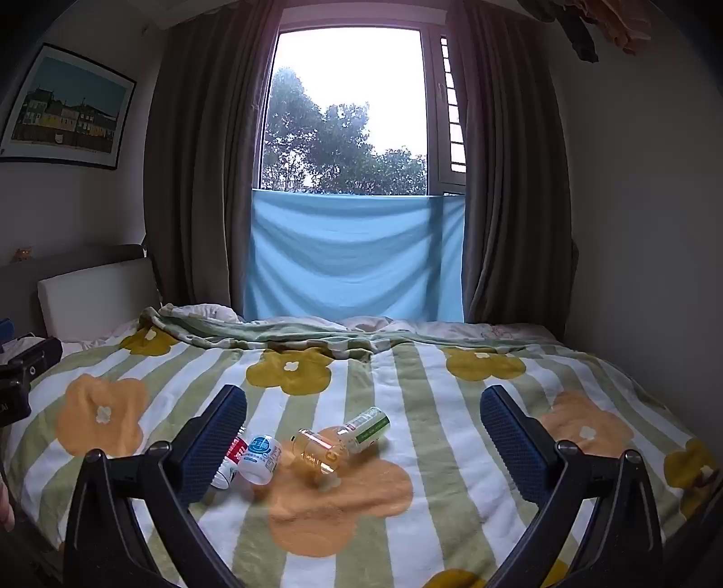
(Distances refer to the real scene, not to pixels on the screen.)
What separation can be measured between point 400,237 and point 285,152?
72.7 centimetres

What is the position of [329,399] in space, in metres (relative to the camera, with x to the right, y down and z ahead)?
(-0.079, 0.219, 0.647)

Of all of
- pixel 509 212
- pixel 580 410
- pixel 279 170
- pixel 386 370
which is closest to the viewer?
pixel 580 410

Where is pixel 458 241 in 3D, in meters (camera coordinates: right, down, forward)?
(0.477, -0.335, 1.294)

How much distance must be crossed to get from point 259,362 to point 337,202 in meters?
0.832

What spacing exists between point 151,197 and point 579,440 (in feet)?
6.035

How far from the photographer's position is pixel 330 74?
3.600 feet

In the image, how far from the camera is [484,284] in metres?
1.156

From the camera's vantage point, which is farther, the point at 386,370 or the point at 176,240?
the point at 176,240

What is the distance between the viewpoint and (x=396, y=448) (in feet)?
1.586

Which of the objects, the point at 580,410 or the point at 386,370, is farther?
the point at 386,370

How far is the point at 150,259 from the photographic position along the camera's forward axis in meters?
1.059

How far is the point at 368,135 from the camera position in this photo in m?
1.208

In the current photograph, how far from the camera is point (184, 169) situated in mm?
977

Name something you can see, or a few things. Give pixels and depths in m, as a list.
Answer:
- green-labelled cup (368,428): 0.479 m
- amber cup (316,447): 0.424 m
- striped floral blanket (406,385): 0.684 m

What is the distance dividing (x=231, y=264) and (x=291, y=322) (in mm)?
465

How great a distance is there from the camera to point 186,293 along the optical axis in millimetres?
1175

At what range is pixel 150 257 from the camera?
106.6 cm
